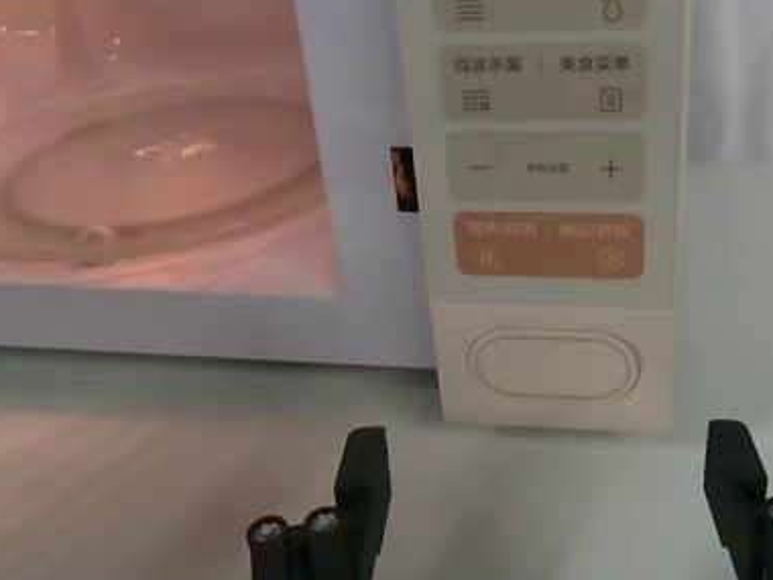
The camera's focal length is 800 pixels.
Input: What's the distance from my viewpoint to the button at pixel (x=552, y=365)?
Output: about 26.7 cm
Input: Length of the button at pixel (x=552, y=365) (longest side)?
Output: about 5.7 cm
